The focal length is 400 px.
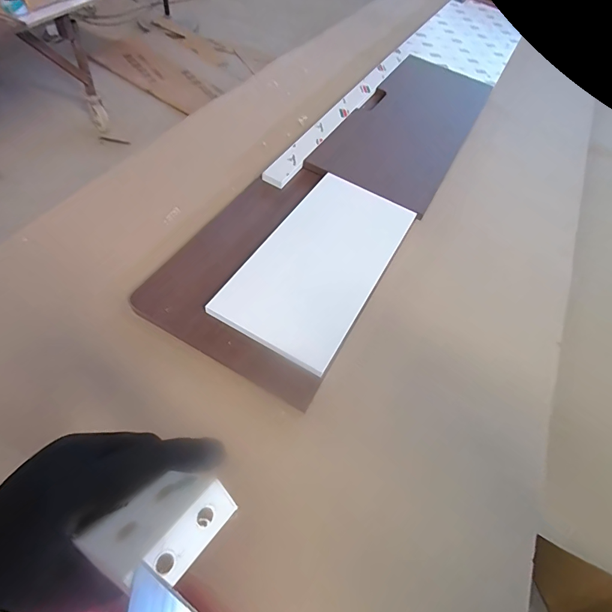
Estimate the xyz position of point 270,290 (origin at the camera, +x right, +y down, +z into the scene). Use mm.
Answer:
(-61, -28, 695)

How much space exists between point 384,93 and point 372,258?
64.3cm

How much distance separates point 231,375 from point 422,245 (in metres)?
0.465

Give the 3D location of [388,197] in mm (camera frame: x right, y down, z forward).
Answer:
(187, -245, 898)

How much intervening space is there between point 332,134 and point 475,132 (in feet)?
1.357

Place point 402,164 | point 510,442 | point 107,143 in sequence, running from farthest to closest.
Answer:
point 107,143 > point 402,164 > point 510,442

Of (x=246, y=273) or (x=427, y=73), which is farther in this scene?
(x=427, y=73)

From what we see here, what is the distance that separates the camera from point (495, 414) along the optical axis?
2.199 ft

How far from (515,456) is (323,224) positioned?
0.529 meters

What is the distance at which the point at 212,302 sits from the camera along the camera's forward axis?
25.93 inches

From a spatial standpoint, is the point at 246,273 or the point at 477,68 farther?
the point at 477,68

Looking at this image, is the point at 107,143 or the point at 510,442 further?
the point at 107,143

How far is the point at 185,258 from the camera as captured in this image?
71.4 cm

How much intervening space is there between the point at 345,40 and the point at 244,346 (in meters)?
1.288

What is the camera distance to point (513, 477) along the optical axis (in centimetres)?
60.6

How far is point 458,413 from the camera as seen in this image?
69.7 cm

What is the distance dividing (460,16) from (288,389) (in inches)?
67.08

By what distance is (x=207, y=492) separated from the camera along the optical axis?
177 mm

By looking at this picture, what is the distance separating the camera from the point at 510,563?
1.746ft

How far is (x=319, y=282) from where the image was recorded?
2.379 ft

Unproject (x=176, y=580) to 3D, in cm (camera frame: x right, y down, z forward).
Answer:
(-5.2, 11.1, 16.0)

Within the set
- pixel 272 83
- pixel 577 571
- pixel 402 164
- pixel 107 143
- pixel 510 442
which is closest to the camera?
pixel 510 442

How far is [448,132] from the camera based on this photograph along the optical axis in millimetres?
1070
